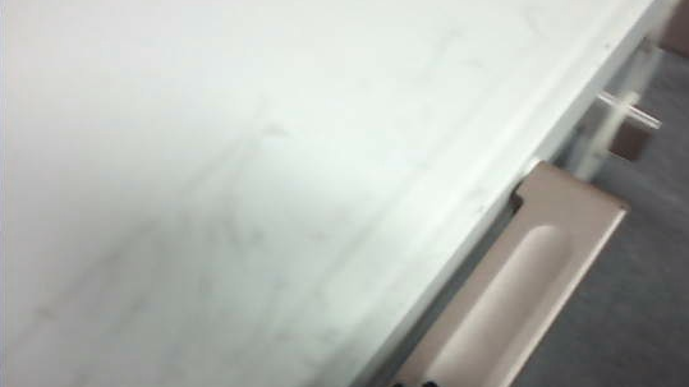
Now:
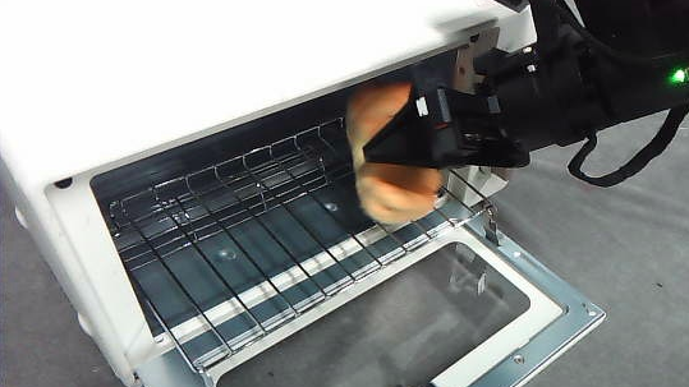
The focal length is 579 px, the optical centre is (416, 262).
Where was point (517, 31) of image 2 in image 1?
out of view
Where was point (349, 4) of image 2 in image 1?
[333, 8]
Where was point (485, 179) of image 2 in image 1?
[592, 161]
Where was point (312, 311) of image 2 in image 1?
out of view
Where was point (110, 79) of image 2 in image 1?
out of view
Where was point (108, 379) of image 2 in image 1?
out of view
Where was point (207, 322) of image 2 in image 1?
out of view
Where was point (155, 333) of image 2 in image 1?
out of view
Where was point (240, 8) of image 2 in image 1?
[100, 110]
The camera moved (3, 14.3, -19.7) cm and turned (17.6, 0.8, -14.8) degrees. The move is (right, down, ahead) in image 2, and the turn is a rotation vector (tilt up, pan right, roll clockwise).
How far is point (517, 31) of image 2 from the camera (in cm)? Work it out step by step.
Match in image 1: out of view, so can't triangulate
Depth by eye ≈ 40.3 cm
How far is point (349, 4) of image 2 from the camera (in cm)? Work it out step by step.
Match in image 1: (333, 8)
Lens distortion: small
Corrected for the turn = (333, 8) rotated by (-17.6, -0.8, 14.8) degrees = (372, 186)
Parallax in y = 186 − 4 = 182 px
Pixels from centre = 186 − 262 = -76 px
Depth = (focal length × move down − pixels from centre × move ahead) ÷ parallax = (579 × 14.3 − (-76) × (-19.7)) ÷ 182 = (8279.7 − 1497.2) ÷ 182 = 6782.5 ÷ 182 = 37.3 cm
